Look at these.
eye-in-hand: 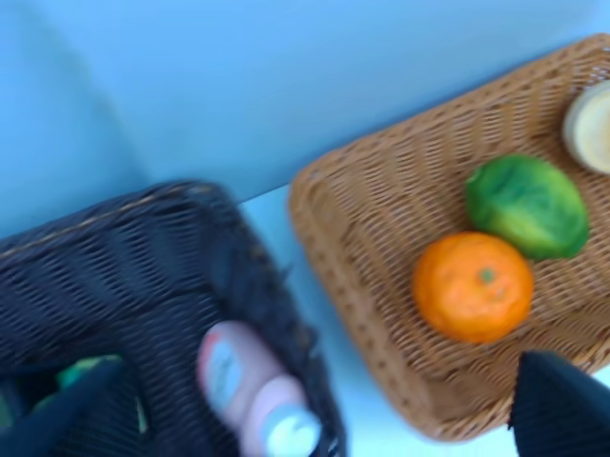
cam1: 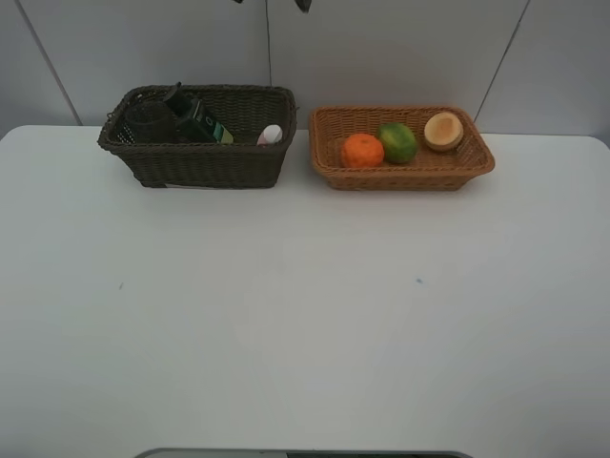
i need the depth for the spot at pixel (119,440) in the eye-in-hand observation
about 4.3 inches
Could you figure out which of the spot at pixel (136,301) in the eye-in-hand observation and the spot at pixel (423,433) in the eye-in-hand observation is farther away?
the spot at pixel (136,301) in the eye-in-hand observation
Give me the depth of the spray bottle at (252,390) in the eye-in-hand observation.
about 11.8 inches
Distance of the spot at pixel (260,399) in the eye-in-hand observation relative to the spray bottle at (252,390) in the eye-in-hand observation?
about 0.5 inches
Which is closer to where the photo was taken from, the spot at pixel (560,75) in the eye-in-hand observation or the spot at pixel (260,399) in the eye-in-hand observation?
the spot at pixel (260,399) in the eye-in-hand observation
